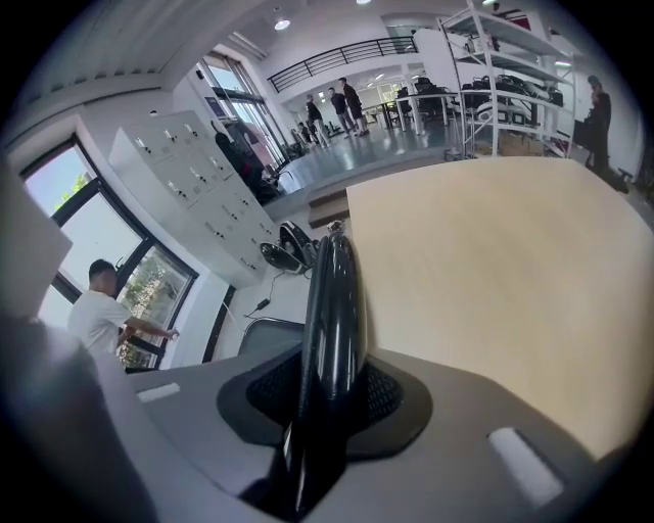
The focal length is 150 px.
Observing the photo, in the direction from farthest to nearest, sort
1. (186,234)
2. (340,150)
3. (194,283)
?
(340,150)
(194,283)
(186,234)

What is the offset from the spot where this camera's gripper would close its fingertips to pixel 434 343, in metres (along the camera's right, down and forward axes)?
(0.120, 0.030, 0.027)

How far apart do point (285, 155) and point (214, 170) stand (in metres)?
4.349

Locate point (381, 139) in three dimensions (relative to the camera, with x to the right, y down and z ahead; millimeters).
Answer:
(1096, -2553, 2529)

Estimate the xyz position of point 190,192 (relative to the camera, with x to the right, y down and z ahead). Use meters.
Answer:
(-1.083, -0.575, 0.916)

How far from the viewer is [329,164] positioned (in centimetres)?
238.6

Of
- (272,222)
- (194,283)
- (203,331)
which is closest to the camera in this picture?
(203,331)

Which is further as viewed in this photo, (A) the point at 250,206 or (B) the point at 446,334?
(A) the point at 250,206

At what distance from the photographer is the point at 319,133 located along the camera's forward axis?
144.39 inches

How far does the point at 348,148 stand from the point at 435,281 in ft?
11.962

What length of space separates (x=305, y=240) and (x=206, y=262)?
3.338 ft

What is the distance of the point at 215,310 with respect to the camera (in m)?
1.369

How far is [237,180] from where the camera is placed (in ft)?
4.751

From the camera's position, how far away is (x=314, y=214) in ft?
5.831

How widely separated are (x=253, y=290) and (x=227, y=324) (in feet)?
1.455

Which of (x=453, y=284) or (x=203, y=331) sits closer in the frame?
(x=453, y=284)

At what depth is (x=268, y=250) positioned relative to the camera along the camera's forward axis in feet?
3.865

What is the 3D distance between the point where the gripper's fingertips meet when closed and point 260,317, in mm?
1336

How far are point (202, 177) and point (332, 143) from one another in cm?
422.9

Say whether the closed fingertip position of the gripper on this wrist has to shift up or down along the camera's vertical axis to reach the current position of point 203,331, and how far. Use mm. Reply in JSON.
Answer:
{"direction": "down", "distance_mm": 587}

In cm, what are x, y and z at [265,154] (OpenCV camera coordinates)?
(-109.0, -193.3, 225.7)

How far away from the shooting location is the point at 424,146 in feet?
5.314

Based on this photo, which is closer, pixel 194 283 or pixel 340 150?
pixel 194 283

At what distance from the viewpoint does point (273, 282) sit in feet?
4.772

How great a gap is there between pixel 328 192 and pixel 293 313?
1.455 meters

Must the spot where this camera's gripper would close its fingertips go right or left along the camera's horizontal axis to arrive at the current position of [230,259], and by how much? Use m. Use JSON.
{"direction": "left", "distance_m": 0.881}

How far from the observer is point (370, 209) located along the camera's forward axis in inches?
9.93
